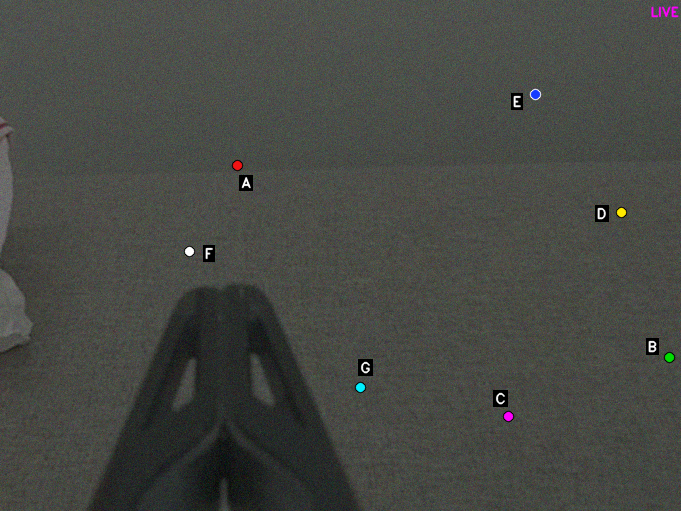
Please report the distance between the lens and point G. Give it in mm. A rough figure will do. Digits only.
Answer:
291
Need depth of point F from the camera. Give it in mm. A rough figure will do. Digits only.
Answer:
360
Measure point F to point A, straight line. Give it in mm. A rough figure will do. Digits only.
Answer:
321
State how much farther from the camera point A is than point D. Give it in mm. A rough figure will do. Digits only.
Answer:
270
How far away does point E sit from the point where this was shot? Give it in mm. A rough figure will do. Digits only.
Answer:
638
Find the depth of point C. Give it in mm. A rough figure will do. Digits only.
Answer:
284
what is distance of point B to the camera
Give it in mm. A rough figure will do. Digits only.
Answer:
313
